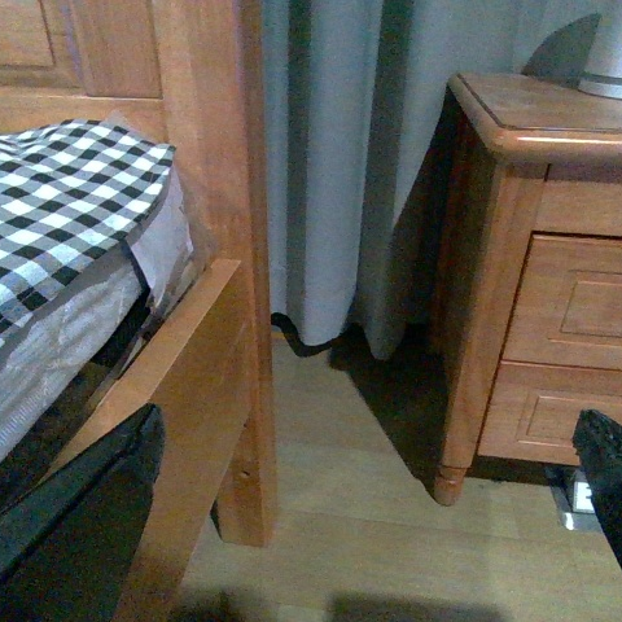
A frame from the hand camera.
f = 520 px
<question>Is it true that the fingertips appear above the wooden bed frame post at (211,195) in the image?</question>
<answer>No.</answer>
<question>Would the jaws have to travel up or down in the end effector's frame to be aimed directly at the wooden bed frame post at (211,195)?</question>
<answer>Down.</answer>
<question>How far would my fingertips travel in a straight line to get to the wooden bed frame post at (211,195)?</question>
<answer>322 mm.</answer>
